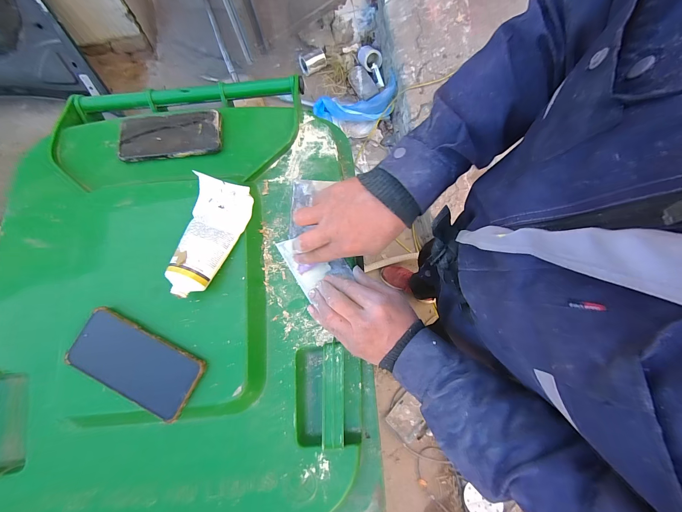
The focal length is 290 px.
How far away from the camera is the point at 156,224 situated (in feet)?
1.370

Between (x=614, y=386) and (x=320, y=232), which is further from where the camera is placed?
(x=320, y=232)

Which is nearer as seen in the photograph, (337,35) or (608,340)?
(608,340)

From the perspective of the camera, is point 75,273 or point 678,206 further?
point 75,273

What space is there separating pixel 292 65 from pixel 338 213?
1.915 metres

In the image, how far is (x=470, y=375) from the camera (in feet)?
1.093

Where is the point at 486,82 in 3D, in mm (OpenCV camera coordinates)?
(144, -172, 288)

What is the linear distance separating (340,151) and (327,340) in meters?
0.317

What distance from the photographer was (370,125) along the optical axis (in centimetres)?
163.0

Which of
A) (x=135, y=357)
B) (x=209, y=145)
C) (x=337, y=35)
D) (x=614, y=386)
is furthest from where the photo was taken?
(x=337, y=35)

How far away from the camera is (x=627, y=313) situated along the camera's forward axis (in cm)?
16.3

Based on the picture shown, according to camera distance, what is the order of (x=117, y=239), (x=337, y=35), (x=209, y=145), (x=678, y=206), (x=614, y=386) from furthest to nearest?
(x=337, y=35), (x=209, y=145), (x=117, y=239), (x=614, y=386), (x=678, y=206)

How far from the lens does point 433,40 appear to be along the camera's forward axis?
1.410 meters

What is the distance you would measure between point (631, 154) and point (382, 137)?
1.613 metres

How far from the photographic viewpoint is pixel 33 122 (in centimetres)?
165.5

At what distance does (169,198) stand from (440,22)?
5.317ft

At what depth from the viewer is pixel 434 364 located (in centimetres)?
34.6

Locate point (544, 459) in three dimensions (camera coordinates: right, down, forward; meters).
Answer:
(0.188, 0.187, 0.268)

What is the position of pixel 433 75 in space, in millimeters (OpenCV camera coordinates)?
(446, -874, 1406)

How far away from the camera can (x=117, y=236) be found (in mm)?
408

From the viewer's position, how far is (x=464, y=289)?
0.349 m

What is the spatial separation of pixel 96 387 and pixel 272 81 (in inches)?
20.84

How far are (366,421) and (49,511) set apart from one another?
407mm
